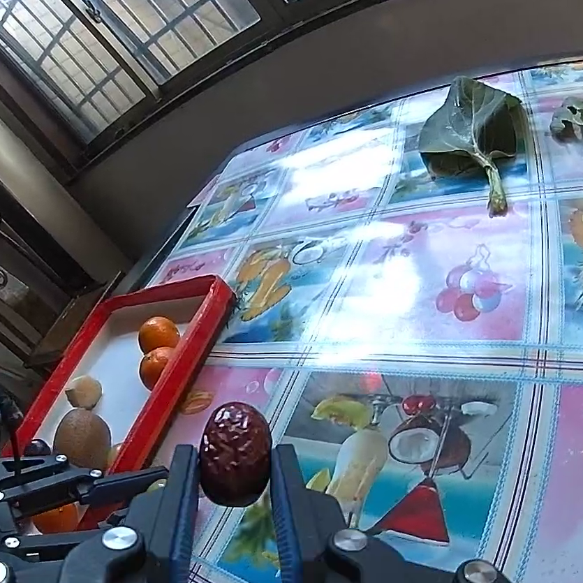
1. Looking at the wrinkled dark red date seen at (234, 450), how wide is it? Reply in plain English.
Side to side, the width of the wrinkled dark red date seen at (234, 450) is about 2.0 centimeters.
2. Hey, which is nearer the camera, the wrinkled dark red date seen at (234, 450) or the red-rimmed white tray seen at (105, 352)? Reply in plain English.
Of the wrinkled dark red date seen at (234, 450) and the red-rimmed white tray seen at (105, 352), nearest the camera position is the wrinkled dark red date.
